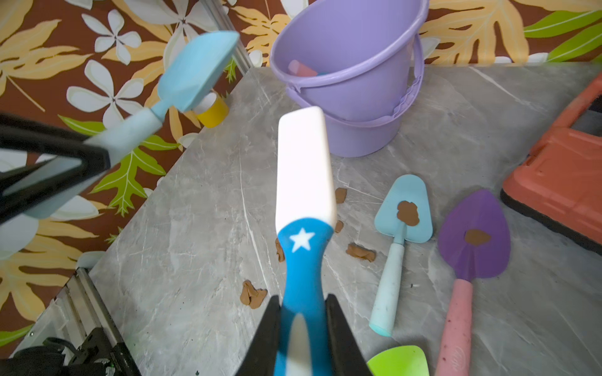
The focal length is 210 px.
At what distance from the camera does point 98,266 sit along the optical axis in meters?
0.51

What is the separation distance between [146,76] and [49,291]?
53.1 cm

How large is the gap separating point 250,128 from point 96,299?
0.49 meters

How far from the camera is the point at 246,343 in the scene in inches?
12.01

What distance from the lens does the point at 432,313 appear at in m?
0.25

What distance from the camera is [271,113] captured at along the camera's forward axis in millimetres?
552

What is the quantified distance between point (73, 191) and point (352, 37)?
0.41 metres

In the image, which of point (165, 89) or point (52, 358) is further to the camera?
point (52, 358)

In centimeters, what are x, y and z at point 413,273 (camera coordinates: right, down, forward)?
(14.9, 10.4, 27.5)

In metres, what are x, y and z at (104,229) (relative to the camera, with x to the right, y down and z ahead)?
(-0.509, 0.102, 0.551)

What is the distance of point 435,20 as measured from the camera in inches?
15.77

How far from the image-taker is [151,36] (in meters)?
0.53

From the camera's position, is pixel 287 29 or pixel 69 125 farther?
pixel 69 125

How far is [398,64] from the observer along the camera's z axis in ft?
0.83

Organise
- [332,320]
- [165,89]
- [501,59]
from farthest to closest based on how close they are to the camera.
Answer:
[501,59] → [165,89] → [332,320]

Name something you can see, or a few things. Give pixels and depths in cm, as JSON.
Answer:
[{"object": "white brush", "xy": [304, 163], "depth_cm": 12.8}, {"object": "purple trowel", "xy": [473, 234], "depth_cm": 26.6}, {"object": "marble table", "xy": [195, 228], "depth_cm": 45.2}, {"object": "small blue trowel", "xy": [406, 188], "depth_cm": 31.2}]

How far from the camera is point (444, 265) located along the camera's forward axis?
0.27 m

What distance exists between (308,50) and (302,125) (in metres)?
0.28
